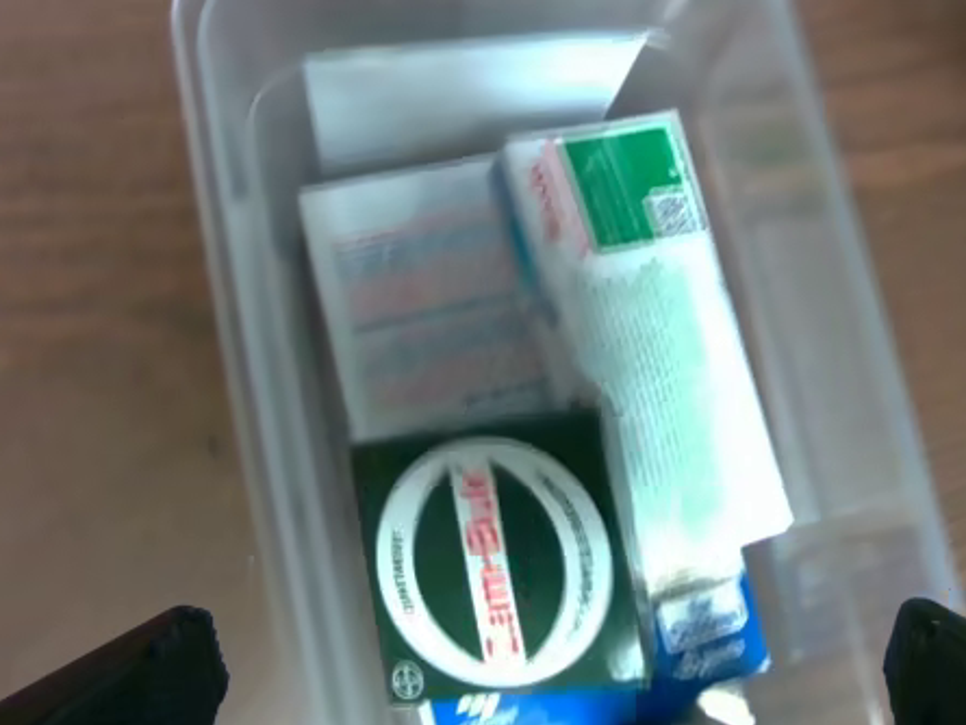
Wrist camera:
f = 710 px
The fingertips will meet the container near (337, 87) after a gripper-frame move of 5 cm to the left, 6 cm up and 13 cm forward.
From the viewpoint of this photo, the green Zam-Buk box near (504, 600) is 16 cm away.
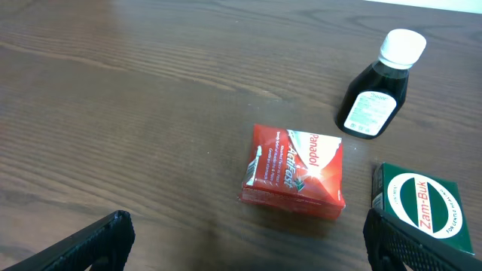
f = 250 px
The fingertips will meet the white cap after a gripper-frame move of 13 cm to the right, 5 cm up and 14 cm forward.
From the viewpoint of this photo, the squat red cardboard box near (291, 181) is 20 cm away.
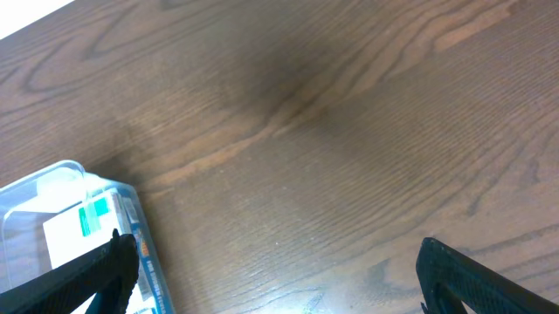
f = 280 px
From the viewpoint of this photo, the container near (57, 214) is 37 cm away.
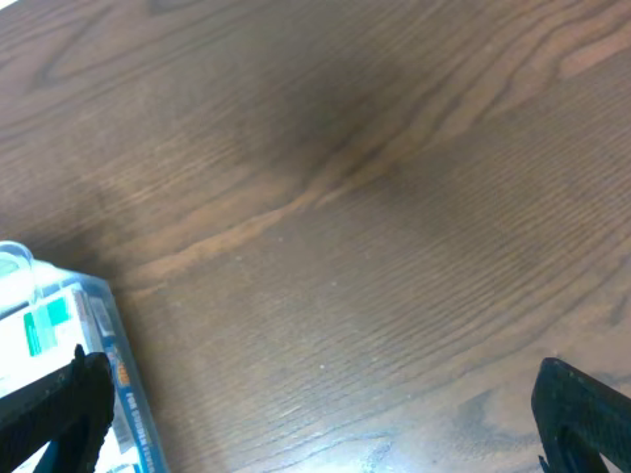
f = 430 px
From the viewpoint of this photo, the container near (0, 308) is 32 cm away.
